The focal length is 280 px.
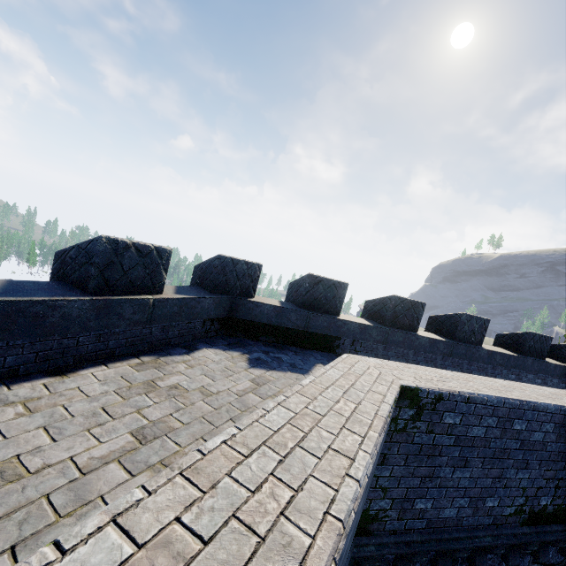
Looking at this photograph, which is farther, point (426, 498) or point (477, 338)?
point (477, 338)

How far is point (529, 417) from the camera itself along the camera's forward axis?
4.97 metres

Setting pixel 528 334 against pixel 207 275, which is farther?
pixel 528 334

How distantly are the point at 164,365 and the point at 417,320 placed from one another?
25.9ft

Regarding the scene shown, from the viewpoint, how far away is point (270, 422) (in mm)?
2299

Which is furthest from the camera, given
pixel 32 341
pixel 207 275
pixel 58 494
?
pixel 207 275

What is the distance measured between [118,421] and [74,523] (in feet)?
4.09

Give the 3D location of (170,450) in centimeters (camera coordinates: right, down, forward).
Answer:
(-122, 182, 307)

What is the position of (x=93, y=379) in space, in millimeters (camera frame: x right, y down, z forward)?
(-2656, 1356, 3963)

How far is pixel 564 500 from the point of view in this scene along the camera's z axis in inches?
224

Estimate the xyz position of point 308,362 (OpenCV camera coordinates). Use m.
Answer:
(0.62, 1.95, 6.98)

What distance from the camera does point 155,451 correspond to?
301cm

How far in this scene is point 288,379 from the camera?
5.66 metres

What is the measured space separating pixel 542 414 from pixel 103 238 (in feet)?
26.1

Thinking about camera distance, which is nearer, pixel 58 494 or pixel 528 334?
pixel 58 494

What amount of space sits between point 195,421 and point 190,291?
11.0ft

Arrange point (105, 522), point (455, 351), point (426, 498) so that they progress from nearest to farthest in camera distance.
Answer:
point (105, 522), point (426, 498), point (455, 351)

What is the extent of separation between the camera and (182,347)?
5938mm

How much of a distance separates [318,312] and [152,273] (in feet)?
15.5

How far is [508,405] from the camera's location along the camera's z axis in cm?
477

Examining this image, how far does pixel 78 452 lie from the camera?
2.78m

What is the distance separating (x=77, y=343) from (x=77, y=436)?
5.40 feet

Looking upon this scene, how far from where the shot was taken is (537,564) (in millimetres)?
6711
